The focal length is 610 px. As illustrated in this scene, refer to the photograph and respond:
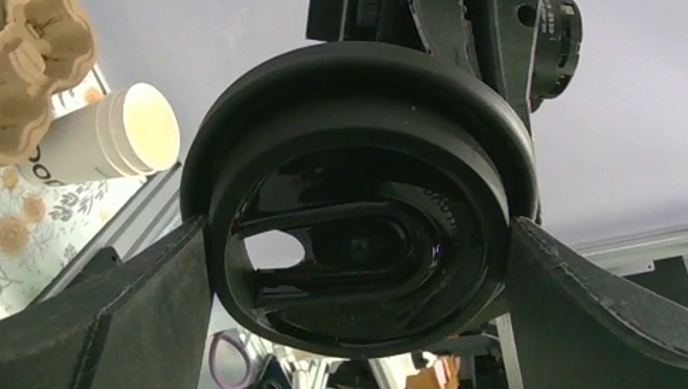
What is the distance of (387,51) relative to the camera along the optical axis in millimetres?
133

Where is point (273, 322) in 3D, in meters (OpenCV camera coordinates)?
(-0.017, 0.032, 0.157)

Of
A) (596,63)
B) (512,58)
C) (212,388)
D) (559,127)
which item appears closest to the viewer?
(512,58)

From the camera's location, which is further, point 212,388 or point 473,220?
point 212,388

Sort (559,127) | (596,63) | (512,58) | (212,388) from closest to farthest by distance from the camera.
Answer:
(512,58) → (596,63) → (559,127) → (212,388)

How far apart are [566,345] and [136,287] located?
0.069 meters

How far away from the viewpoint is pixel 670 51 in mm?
723

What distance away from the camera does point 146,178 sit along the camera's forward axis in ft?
2.731

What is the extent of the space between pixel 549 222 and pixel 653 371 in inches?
33.44

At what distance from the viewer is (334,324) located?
158 millimetres

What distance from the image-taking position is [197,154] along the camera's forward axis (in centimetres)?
14.1

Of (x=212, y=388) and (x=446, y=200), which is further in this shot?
(x=212, y=388)

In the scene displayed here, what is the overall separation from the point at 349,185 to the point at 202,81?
756 mm

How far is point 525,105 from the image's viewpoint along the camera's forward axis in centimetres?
18.0

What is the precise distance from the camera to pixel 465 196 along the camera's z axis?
0.134 m

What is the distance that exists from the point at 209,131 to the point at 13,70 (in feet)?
1.628

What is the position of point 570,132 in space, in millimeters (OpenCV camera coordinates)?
(305, -83, 799)

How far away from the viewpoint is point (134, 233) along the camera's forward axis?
2.574 feet

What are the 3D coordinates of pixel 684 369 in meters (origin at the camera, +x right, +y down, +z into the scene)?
(0.035, 0.018, 0.063)

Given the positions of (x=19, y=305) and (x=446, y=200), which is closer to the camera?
(x=446, y=200)

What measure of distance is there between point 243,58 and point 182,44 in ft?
0.278

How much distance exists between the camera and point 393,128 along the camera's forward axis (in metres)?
0.125

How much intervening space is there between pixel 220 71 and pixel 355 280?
0.735m
